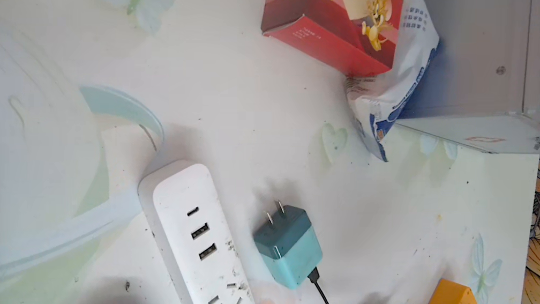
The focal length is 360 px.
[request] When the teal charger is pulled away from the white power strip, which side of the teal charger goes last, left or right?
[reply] Left.
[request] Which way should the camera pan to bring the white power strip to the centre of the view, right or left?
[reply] Left.
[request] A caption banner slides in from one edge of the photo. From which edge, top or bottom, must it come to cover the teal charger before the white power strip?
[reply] Bottom.
